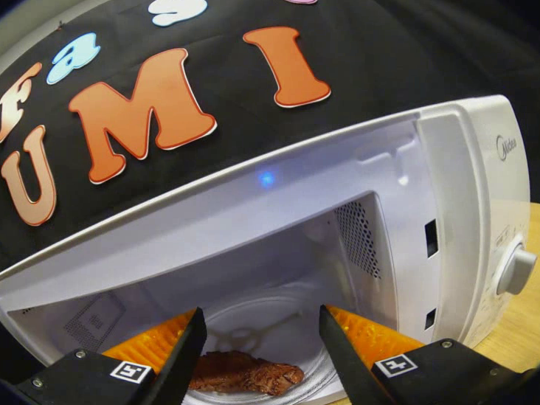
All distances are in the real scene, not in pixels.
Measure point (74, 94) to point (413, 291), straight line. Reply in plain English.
Around 80.1cm.

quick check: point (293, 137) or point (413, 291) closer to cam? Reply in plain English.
Point (413, 291).

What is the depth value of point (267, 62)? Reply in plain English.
Estimated at 48.6cm.

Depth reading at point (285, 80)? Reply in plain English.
It's 49.6cm away.

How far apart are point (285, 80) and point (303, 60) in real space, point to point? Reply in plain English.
Around 9.1cm, point to point.

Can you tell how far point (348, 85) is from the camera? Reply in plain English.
Roughly 51.9cm.

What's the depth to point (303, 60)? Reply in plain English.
Approximately 49.7cm.

